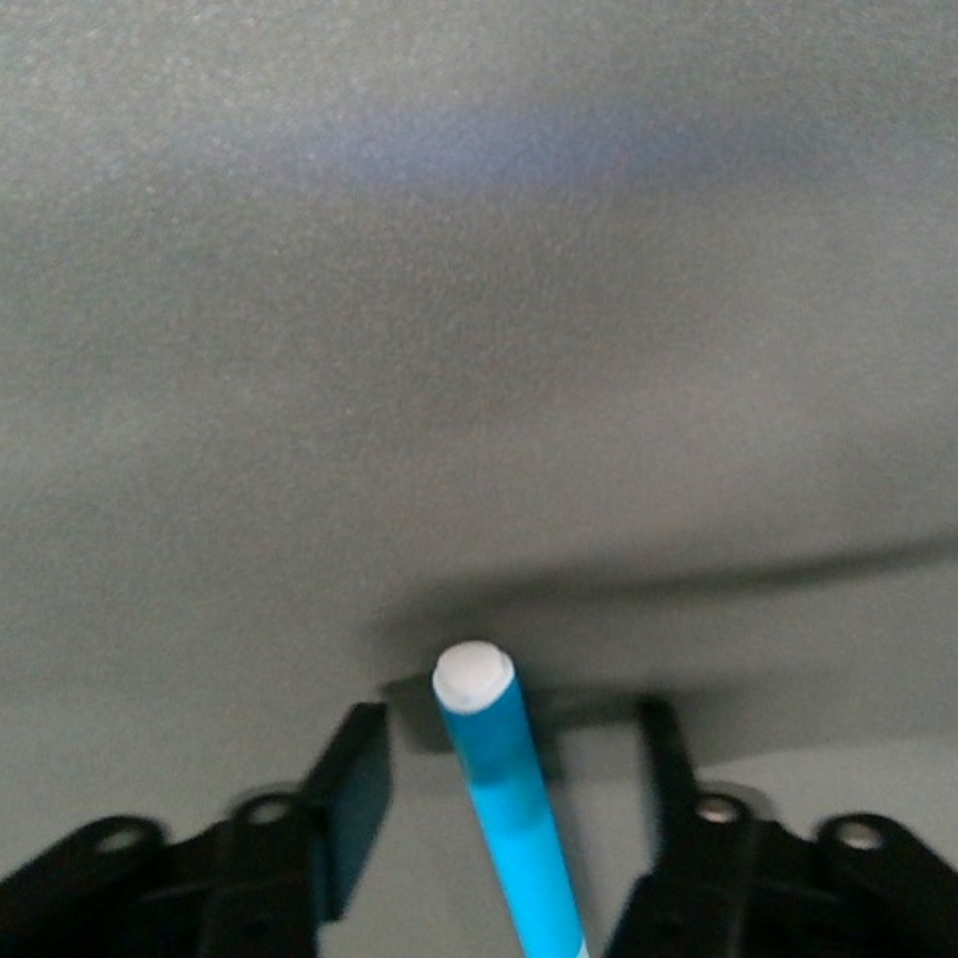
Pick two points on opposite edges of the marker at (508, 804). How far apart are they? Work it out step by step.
Physical size ~ 1.4 cm
Edge pixels: (478, 815), (548, 791)
Size in the image = sqrt((548 - 478)**2 + (815 - 791)**2) = 74 px
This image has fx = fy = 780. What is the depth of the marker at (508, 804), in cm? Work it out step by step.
Depth = focal length * physical size / size in the image = 780 * 1.4 / 74 = 14.8 cm
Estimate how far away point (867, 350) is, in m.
0.109
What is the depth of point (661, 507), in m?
0.125
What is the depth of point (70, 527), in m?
0.135
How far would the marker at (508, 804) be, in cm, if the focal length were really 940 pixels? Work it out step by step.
Depth = focal length * physical size / size in the image = 940 * 1.4 / 74 = 17.8 cm
